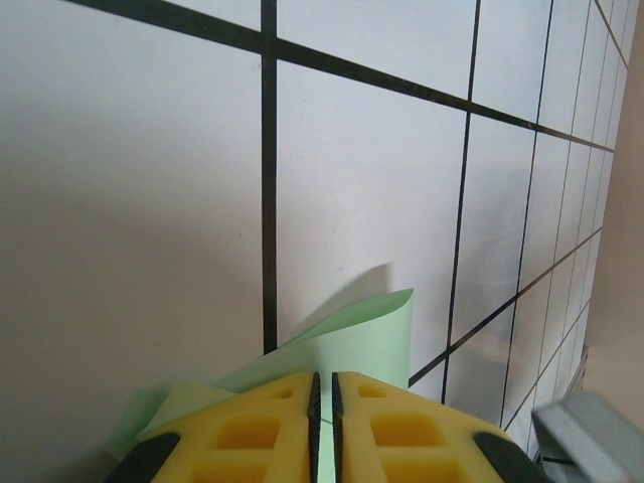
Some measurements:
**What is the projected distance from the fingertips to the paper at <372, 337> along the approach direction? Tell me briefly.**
Approximately 1.7 cm.

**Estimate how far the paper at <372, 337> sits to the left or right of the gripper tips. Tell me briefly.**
About 1.3 cm right.

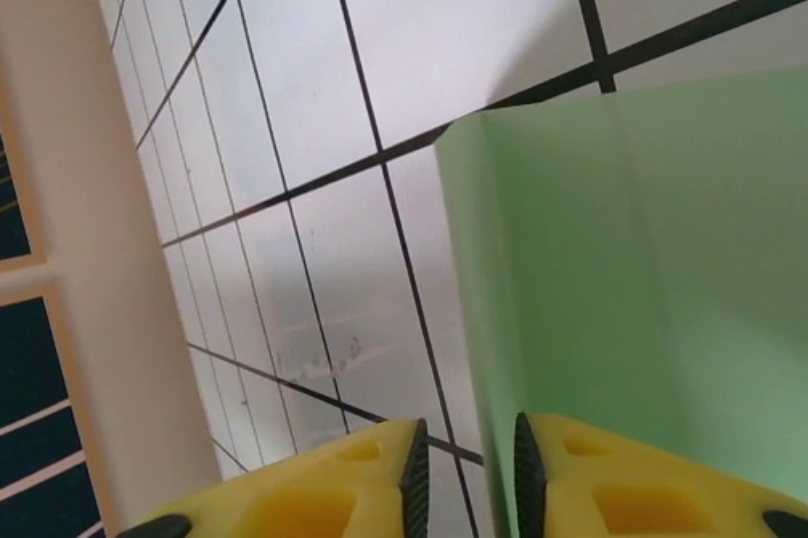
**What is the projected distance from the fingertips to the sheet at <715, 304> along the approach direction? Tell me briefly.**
Approximately 2.4 cm.

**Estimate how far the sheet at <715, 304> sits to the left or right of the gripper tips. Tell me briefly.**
About 4.2 cm right.

